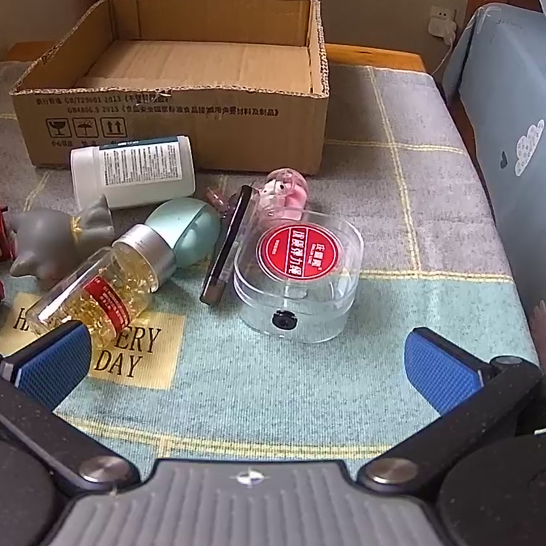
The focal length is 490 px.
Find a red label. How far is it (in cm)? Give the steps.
Position in the image: (296, 252)
Endpoints: (258, 252), (339, 252)
Size in pixels = 339 - 258 = 81 px
True size ≈ 4.8 cm
Depth = focal length × true size / size in pixels = 490 × 4.8 / 81 = 29.0 cm
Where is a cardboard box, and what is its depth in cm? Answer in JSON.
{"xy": [231, 72], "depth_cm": 50.0}
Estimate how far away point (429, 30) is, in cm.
141.9
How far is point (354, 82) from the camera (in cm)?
52.2
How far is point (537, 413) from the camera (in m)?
0.079
